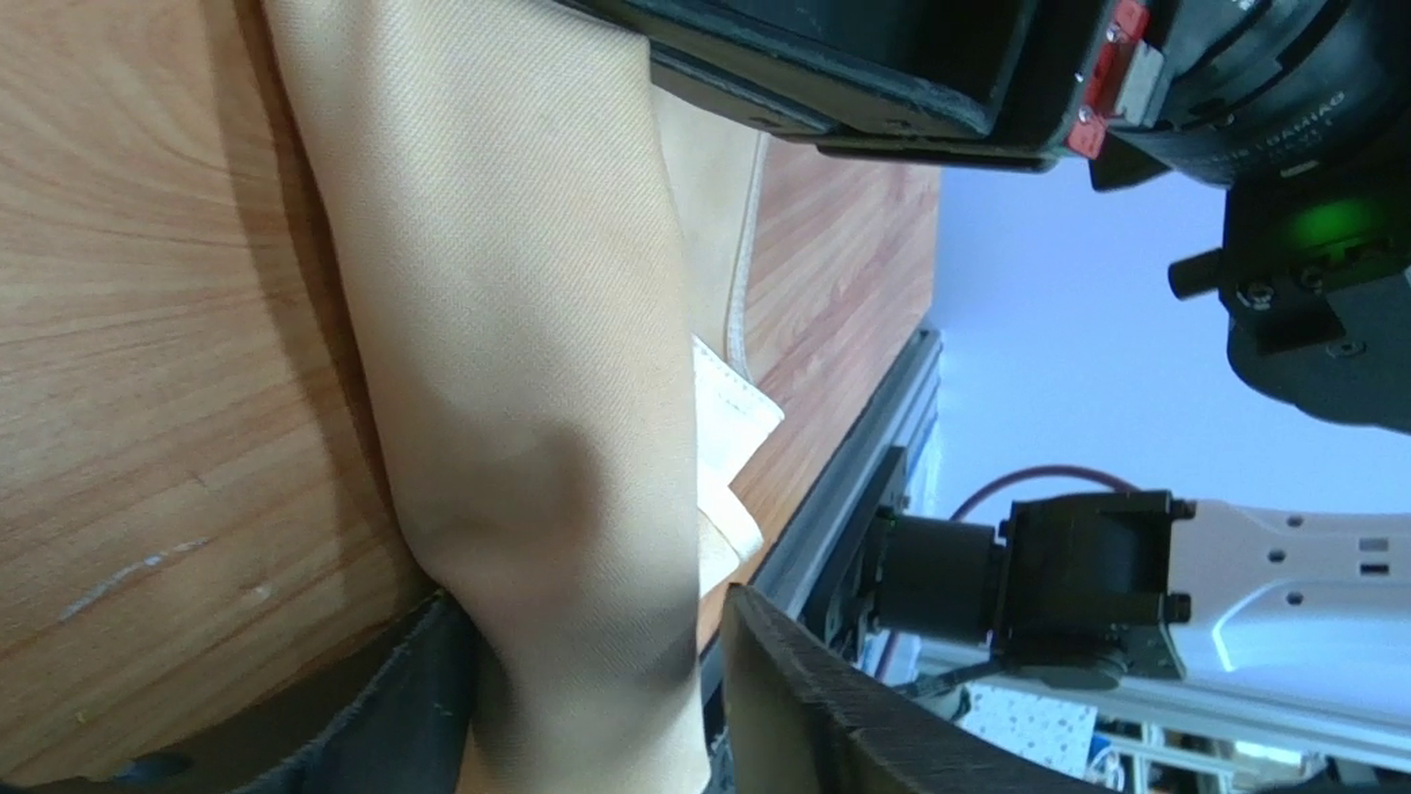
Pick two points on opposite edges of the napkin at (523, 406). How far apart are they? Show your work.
Physical span ≈ 4.7 cm
Edge pixels: (380, 440), (693, 367)
Span in the image = sqrt((693 - 380)^2 + (440 - 367)^2) = 321 px
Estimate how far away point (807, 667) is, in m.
0.103
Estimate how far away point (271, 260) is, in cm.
10.8
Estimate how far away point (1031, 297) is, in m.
0.668
